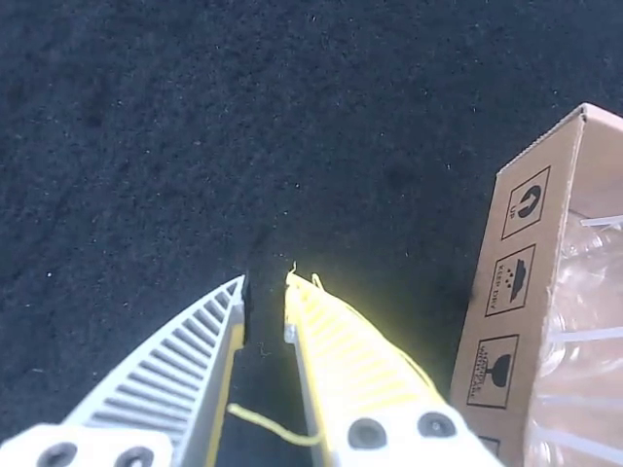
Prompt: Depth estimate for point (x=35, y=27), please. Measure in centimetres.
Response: 18.9 centimetres.

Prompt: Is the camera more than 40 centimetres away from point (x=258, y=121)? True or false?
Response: False.

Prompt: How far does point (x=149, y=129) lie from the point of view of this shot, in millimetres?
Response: 181 millimetres.

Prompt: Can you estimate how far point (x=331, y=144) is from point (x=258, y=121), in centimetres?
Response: 3.3 centimetres.

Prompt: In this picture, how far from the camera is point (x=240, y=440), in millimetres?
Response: 147 millimetres.

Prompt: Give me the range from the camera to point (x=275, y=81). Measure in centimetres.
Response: 19.9 centimetres.

